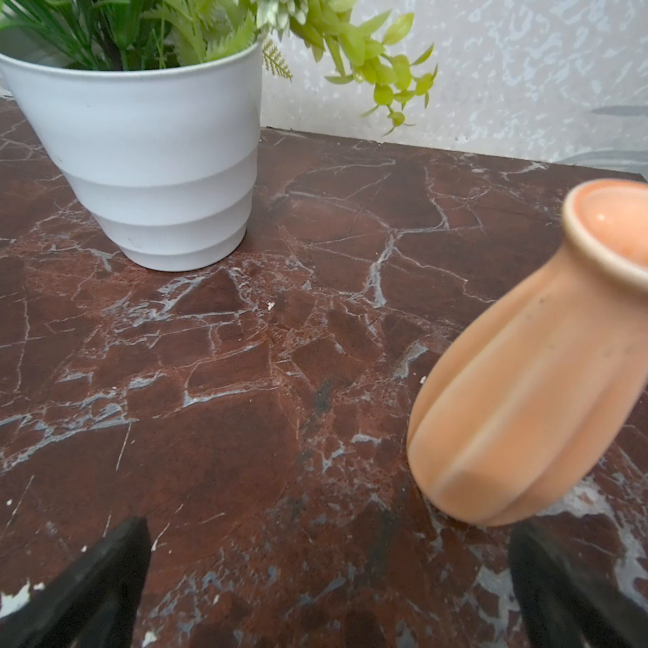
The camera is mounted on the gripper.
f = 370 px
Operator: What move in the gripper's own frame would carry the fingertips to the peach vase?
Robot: right by 6.2 cm, up by 3.8 cm, forward by 1.5 cm
